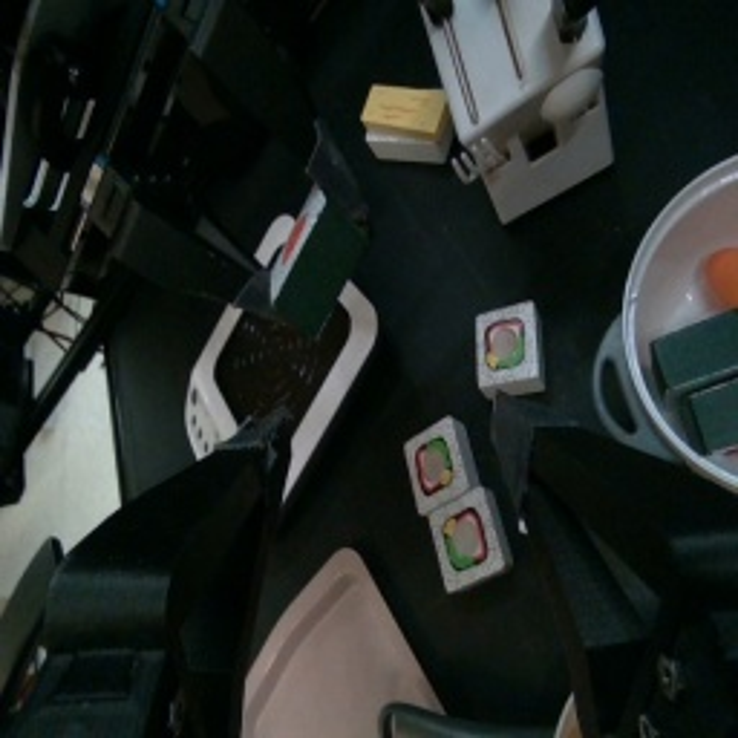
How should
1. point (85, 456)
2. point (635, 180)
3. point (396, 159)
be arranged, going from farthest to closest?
1. point (85, 456)
2. point (396, 159)
3. point (635, 180)

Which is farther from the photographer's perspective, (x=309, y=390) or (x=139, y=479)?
(x=139, y=479)

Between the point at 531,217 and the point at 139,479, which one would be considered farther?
the point at 139,479

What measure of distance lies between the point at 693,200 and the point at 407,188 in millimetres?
229

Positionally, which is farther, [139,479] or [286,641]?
[139,479]

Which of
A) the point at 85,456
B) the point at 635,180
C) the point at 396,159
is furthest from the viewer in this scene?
the point at 85,456

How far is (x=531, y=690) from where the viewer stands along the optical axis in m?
0.255

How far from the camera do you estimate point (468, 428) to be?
1.039 ft

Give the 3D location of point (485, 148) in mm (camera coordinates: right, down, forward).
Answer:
(63, -91, 250)

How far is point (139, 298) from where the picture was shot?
0.627 metres

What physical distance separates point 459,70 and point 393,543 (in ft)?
0.759

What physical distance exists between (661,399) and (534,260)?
121mm

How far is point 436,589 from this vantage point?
0.299 m

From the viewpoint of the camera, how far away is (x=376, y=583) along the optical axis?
32.4 cm

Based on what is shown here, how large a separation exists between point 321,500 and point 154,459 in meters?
0.250

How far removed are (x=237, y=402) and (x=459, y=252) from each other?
215 millimetres

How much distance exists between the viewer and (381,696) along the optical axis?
0.972 ft

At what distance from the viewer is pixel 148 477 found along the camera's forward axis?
0.509 metres

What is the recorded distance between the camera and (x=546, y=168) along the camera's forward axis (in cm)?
30.0

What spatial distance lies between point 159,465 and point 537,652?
1.358 feet

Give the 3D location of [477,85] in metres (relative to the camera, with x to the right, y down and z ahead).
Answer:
(0.055, -0.110, 0.235)

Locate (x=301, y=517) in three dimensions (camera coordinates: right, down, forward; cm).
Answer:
(-5.8, 9.4, 37.5)

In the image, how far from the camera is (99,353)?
2.149 ft
